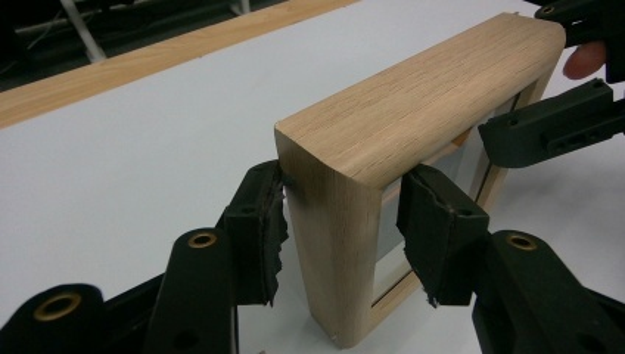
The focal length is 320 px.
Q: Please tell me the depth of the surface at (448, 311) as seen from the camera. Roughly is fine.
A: about 172 mm
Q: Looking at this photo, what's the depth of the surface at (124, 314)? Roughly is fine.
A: about 62 mm
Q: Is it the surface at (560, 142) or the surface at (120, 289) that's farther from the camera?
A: the surface at (120, 289)
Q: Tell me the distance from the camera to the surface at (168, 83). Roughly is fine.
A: about 299 mm
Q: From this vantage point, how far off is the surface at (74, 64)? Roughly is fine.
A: about 1370 mm
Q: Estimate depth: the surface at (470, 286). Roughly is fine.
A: about 74 mm
